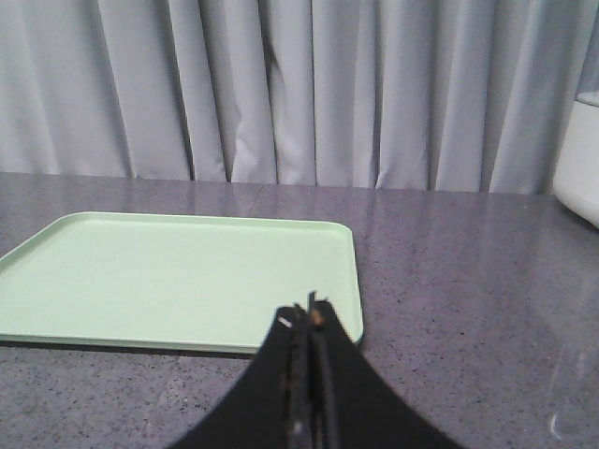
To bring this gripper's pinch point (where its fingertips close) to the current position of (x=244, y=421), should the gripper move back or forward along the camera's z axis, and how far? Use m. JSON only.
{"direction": "back", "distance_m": 0.049}

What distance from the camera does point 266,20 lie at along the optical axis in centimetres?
72.9

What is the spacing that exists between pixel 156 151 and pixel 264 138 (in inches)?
7.54

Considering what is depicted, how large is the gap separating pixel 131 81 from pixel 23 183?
25.3cm

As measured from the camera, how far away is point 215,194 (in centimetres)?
75.8

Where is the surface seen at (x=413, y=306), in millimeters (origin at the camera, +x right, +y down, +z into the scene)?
(112, 89, 445)

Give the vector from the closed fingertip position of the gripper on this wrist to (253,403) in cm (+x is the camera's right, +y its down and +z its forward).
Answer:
(-1.0, -0.2, -4.4)

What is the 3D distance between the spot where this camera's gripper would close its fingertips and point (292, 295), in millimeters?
341

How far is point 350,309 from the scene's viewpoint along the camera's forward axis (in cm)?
43.1

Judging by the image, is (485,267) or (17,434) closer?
(17,434)

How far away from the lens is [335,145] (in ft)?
2.533

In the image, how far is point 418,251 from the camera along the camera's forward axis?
0.562m

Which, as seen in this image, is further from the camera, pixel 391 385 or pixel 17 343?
pixel 17 343

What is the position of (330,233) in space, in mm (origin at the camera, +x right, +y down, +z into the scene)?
(44, 26, 596)

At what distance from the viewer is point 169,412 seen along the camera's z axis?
1.038 feet

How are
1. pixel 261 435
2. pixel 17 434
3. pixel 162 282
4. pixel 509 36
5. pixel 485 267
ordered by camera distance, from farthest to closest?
pixel 509 36 > pixel 485 267 > pixel 162 282 > pixel 17 434 > pixel 261 435

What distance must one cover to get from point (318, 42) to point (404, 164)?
0.240 m

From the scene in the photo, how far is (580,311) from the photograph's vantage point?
44.0 cm

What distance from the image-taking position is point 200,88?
2.520 feet

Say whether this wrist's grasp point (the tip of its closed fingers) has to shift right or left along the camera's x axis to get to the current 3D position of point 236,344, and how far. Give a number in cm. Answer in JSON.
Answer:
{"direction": "left", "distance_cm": 5.0}

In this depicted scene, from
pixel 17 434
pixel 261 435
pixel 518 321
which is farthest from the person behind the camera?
pixel 518 321

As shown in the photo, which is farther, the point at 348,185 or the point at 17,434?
the point at 348,185

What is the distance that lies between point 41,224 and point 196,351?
14.56 inches

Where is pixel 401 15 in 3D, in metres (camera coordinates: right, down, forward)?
(0.150, -0.285, 0.668)

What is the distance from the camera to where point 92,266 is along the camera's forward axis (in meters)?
0.503

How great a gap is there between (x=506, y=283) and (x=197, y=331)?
32.1cm

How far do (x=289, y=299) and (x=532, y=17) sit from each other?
533 mm
